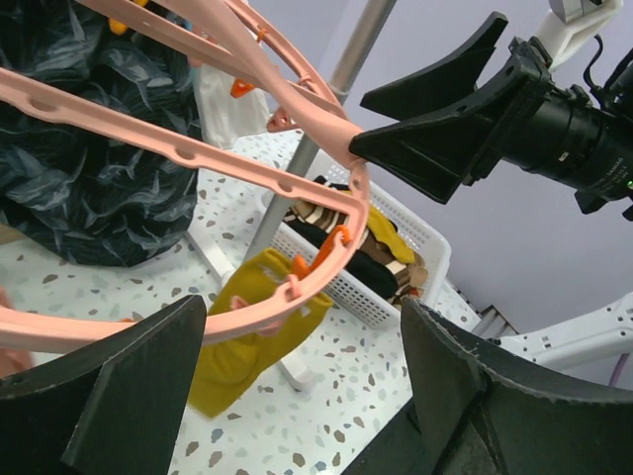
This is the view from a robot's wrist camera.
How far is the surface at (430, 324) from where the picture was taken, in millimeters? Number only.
115
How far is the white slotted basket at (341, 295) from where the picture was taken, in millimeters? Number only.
665
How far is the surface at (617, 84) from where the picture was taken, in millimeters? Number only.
255
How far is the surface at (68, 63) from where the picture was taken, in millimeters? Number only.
362
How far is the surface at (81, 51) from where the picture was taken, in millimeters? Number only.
359
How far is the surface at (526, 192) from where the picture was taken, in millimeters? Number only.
746
